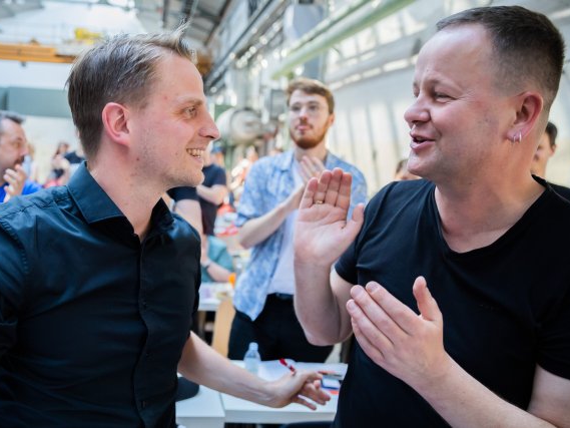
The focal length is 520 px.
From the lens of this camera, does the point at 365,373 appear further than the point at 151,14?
No

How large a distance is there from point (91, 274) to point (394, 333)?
0.74 m

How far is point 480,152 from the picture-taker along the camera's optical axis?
122cm

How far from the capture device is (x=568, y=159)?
2732mm

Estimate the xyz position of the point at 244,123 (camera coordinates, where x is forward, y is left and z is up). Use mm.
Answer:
(10291, 796, 1790)

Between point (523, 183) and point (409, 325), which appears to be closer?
point (409, 325)

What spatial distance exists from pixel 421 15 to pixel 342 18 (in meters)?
0.94

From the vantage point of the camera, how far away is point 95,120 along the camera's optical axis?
1.41 metres

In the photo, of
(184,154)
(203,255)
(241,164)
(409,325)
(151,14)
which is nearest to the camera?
(409,325)

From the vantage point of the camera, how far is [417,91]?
1.34 meters

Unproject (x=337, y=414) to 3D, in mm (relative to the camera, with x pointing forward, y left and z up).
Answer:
(1506, -151, -580)

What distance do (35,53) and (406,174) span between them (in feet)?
59.8

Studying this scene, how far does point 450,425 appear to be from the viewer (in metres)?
1.18

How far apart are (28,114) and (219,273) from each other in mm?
18497

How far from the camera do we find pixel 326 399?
1.83 meters

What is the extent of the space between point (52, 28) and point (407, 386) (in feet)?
88.0

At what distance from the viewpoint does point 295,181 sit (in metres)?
3.03

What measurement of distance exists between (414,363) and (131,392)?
735mm

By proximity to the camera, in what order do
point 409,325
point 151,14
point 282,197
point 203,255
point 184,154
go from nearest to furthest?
point 409,325 → point 184,154 → point 282,197 → point 203,255 → point 151,14

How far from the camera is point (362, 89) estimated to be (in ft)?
19.2

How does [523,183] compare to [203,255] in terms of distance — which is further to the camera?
[203,255]

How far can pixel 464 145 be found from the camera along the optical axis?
4.00 ft

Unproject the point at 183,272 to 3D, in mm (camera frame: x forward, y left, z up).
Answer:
(1519, 297, -171)
